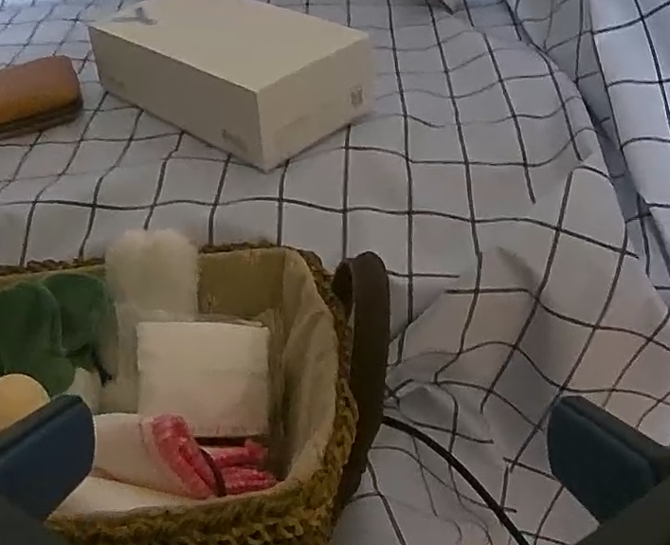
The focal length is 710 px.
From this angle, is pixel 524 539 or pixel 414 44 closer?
pixel 524 539

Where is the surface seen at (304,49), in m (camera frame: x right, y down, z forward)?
(-0.017, -0.124, 0.383)

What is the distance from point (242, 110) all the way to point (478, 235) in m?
0.14

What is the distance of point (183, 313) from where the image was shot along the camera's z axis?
0.32 meters

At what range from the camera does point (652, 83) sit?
0.36 m

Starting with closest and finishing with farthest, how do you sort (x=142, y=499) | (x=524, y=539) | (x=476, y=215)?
1. (x=142, y=499)
2. (x=524, y=539)
3. (x=476, y=215)

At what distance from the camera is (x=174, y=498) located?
0.23 m

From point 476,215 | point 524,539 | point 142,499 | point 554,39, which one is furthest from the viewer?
point 554,39

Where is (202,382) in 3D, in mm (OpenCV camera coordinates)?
(-54, 45, 287)

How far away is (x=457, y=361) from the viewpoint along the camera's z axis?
342 mm

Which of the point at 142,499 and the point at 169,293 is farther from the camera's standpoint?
the point at 169,293

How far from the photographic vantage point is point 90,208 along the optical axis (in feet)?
1.19

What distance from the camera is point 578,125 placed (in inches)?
14.81

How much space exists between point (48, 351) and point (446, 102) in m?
0.28

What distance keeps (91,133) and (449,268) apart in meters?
0.24

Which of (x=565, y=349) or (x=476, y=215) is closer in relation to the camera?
(x=565, y=349)

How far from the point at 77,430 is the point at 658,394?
0.33 m

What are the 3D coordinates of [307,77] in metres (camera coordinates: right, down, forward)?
(-0.015, -0.105, 0.372)

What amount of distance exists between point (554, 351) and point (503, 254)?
2.21 inches

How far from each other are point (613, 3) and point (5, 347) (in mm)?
373

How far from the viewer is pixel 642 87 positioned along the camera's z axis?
0.36m

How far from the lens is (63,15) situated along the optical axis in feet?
1.89

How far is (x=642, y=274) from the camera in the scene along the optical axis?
12.62 inches
